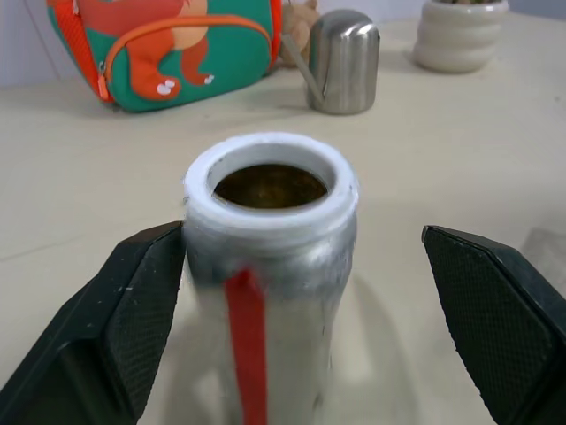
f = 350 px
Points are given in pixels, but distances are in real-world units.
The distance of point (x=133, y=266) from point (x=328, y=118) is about 33.9cm.
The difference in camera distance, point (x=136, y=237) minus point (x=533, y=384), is 2.0cm.
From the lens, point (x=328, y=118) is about 37.8cm away.
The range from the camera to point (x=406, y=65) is 51.2cm.
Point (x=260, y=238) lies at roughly 7.2cm from the camera.
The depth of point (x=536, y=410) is 6.2cm.
